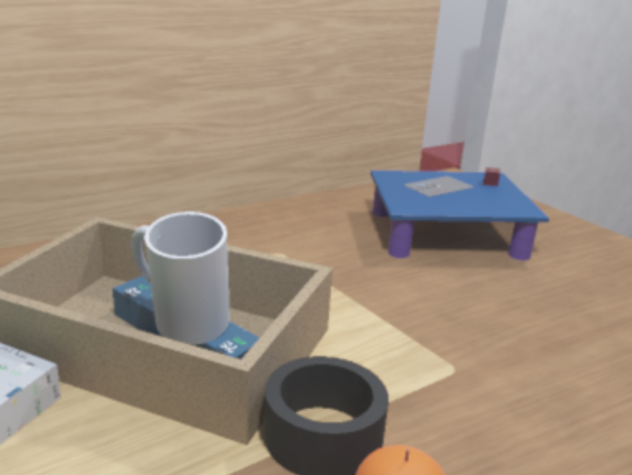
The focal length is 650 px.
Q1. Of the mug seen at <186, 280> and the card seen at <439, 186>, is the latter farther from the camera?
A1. yep

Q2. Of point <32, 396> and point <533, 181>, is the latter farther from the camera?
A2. yep

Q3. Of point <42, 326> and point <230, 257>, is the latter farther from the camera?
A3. yep

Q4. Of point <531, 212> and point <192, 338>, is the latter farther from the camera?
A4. nope

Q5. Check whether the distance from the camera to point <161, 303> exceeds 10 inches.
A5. yep

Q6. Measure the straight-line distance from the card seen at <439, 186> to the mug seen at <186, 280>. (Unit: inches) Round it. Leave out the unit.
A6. 20

